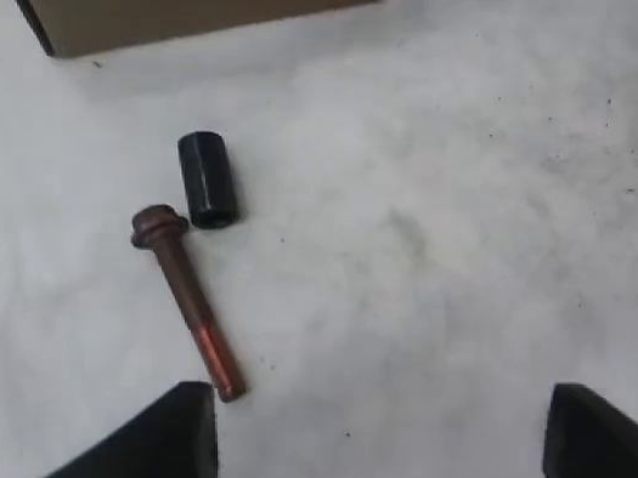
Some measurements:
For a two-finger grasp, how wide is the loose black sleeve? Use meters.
about 0.017 m
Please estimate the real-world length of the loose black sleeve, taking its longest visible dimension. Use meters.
about 0.036 m
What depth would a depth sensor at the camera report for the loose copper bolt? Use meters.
about 0.205 m
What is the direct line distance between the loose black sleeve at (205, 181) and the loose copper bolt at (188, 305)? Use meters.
about 0.045 m
